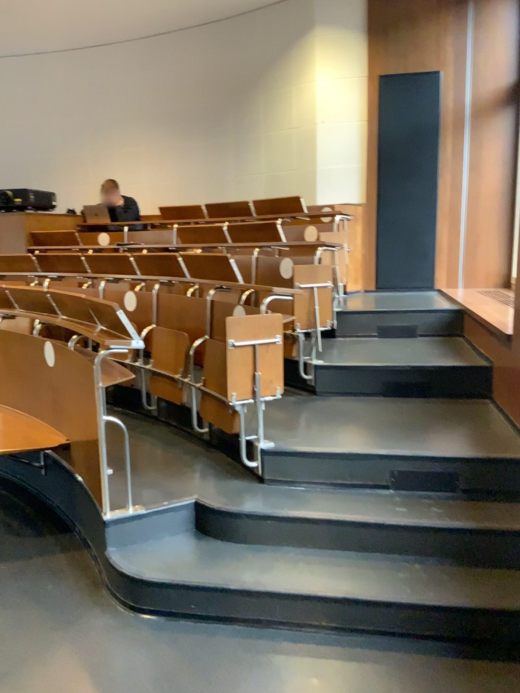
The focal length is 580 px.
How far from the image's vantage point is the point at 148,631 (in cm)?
225

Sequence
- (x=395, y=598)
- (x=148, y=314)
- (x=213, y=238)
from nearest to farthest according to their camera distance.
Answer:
1. (x=395, y=598)
2. (x=148, y=314)
3. (x=213, y=238)

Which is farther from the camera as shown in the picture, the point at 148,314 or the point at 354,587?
the point at 148,314

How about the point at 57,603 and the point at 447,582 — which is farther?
the point at 57,603

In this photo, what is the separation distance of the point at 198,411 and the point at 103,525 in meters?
0.89

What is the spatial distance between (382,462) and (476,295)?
2.09 m

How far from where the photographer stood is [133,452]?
326cm

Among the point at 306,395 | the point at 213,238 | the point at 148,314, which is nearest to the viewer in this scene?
the point at 306,395

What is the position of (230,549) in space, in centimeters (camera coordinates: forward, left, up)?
(252, 13, -92)

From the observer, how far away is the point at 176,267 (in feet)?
13.2

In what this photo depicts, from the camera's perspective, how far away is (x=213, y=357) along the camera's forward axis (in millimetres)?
3410

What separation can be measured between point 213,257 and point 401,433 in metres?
1.76

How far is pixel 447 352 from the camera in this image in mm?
4027

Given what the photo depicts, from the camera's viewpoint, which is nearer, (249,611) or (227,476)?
(249,611)

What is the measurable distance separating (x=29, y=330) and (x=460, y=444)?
251 centimetres

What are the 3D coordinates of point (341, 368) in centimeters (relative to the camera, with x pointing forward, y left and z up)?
(373, -53, -19)

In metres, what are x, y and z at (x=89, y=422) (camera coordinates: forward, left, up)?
(2.92, 0.86, -0.42)

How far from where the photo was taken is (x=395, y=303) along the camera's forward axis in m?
4.98

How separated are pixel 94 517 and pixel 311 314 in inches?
65.9

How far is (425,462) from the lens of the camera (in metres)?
2.70

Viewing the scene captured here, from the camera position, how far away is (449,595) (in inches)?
85.5

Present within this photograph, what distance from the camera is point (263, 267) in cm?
378

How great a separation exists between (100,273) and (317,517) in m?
2.80
